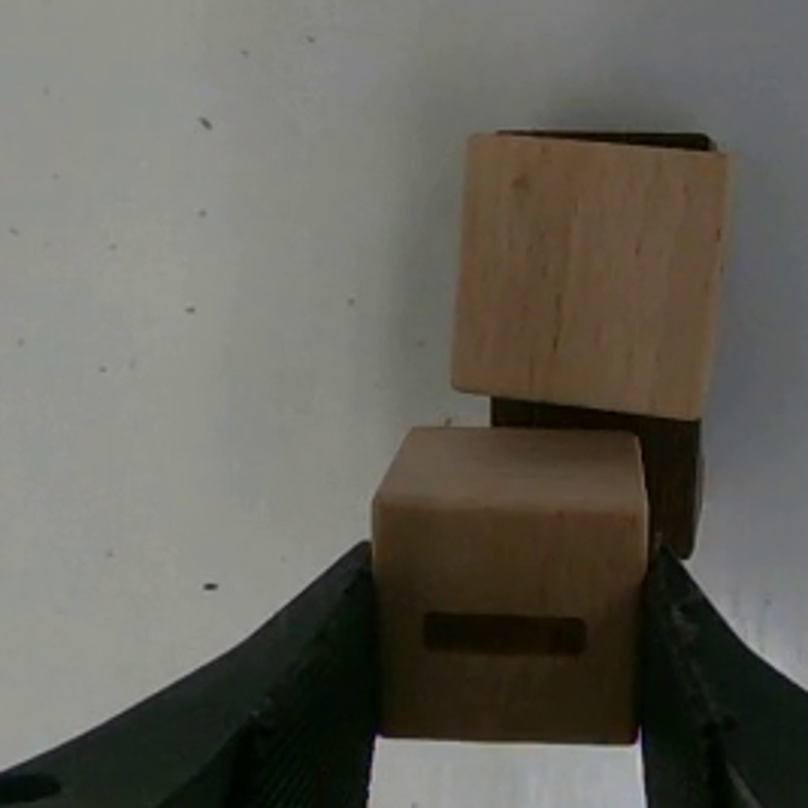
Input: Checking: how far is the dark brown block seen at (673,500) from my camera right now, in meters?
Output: 0.166
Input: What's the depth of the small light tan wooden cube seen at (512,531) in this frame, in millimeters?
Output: 130
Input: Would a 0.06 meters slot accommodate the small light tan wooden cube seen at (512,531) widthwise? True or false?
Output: True
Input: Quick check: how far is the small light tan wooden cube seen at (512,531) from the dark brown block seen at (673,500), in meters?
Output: 0.042
